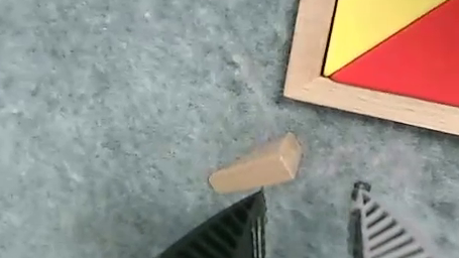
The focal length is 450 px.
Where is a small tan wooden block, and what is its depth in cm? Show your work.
Position in the image: (257, 166)
Opposite edges: (250, 153), (264, 185)
Size in pixels = √((264 - 250)² + (185 - 153)²) = 35 px
Actual size ≈ 1.2 cm
Depth = focal length × actual size / size in pixels = 450 × 1.2 / 35 = 15.4 cm
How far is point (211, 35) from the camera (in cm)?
15.0
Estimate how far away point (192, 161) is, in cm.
16.9
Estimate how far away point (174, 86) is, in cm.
15.9
